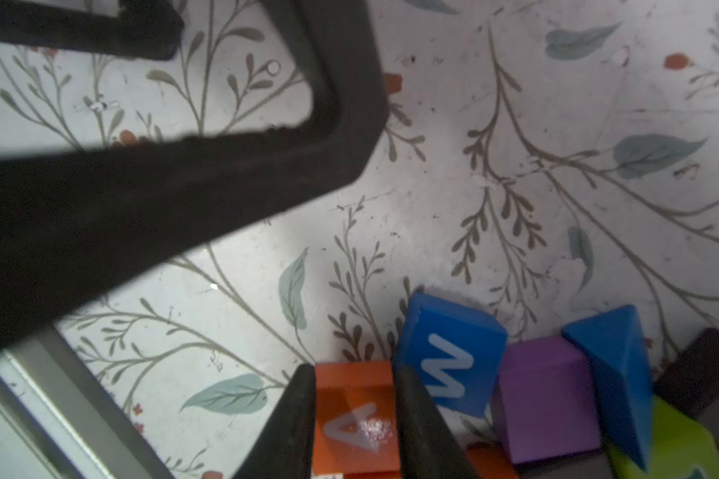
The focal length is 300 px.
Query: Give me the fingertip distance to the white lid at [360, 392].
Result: I can't answer that: there isn't a white lid in the photo.
